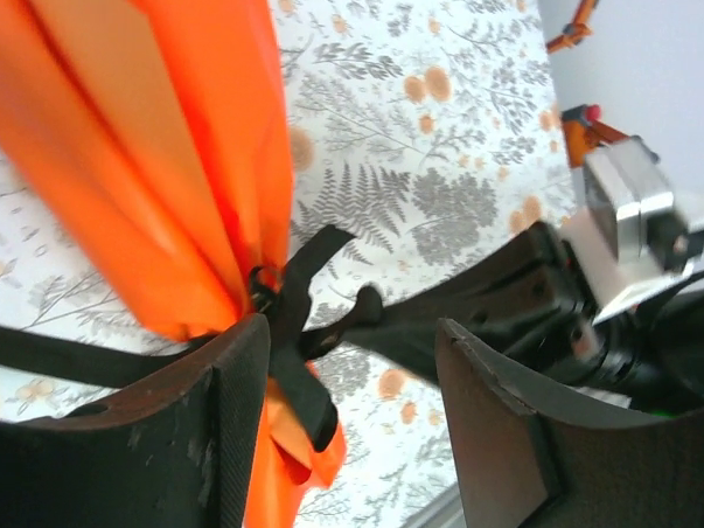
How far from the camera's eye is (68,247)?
0.955 feet

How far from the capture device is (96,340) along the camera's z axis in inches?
11.69

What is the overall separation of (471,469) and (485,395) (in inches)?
0.92

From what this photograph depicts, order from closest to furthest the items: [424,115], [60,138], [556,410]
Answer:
[556,410] → [60,138] → [424,115]

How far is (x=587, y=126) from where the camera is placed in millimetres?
719

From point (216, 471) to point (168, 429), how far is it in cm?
2.9

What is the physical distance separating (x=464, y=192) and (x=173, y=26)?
1.201ft

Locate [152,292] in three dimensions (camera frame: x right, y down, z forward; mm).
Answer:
(-119, 17, 270)

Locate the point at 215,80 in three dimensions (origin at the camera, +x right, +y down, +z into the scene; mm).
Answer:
(-80, -107, 265)

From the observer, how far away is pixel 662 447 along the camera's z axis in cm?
4.4

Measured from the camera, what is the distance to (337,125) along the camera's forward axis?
42.9 centimetres

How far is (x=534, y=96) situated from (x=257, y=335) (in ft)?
2.074

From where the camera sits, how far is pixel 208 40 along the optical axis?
0.857 feet

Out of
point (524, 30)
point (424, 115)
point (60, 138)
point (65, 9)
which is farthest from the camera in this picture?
point (524, 30)

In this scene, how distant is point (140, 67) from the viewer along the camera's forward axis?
22.2 centimetres

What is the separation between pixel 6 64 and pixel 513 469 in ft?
0.901

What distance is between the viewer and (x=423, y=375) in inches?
10.71

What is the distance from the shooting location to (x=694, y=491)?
0.135ft

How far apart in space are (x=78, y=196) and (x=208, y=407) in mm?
209

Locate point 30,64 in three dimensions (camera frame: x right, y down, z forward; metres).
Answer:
(-0.156, -0.096, 0.218)

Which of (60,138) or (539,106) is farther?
(539,106)

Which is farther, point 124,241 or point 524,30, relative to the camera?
point 524,30

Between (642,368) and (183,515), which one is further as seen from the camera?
(642,368)
